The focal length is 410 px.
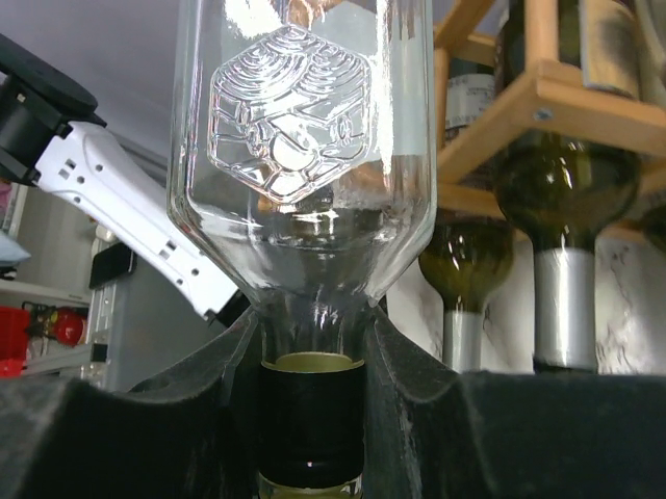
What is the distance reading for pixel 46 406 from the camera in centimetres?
3.7

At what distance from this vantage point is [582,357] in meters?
0.191

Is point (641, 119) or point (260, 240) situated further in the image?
point (641, 119)

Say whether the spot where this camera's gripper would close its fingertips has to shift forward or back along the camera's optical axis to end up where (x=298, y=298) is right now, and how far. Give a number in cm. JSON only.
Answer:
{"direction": "back", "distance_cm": 4.4}

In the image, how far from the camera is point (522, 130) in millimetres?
188

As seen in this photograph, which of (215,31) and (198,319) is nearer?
(215,31)

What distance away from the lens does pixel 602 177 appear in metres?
0.202

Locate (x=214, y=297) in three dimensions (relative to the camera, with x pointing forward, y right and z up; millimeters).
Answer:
(348, -104, -39)

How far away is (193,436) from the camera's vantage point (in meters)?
0.064

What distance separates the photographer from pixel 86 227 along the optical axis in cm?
224.0

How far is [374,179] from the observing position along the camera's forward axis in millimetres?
100

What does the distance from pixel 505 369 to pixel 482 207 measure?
0.556ft

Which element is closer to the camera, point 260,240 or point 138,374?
point 260,240

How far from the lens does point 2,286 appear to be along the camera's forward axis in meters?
1.616

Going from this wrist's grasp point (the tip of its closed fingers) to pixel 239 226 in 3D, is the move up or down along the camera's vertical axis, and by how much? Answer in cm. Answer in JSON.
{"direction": "up", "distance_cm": 2.6}

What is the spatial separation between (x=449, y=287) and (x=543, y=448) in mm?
285

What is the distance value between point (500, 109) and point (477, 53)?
0.139 meters

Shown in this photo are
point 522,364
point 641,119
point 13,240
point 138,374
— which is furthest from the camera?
point 13,240

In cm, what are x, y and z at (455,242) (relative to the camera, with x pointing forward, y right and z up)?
(30.3, 8.8, 0.7)

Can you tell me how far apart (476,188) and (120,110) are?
49.0 cm

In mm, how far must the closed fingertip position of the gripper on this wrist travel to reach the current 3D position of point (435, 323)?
279

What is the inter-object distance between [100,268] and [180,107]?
2.613 ft

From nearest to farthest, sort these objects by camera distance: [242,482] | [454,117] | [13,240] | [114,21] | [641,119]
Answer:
[242,482] < [641,119] < [454,117] < [114,21] < [13,240]

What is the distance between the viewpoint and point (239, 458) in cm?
9.2

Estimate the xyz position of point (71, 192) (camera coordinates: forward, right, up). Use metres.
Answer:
(0.338, -0.222, 0.050)

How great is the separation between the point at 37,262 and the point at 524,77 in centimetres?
224.3

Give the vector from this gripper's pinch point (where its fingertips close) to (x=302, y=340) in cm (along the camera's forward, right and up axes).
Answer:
(-4.2, -0.3, -0.4)
